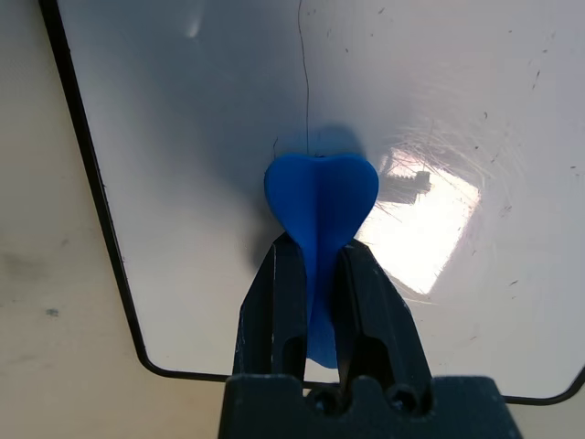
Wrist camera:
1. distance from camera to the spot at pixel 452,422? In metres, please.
0.059 metres
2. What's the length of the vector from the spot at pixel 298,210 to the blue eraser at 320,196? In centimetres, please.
0.8 centimetres
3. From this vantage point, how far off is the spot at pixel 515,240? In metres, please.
0.136 metres
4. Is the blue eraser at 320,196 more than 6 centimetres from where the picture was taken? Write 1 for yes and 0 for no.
1
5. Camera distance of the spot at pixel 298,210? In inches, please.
4.2 inches
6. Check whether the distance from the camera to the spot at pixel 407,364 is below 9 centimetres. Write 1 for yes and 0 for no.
1
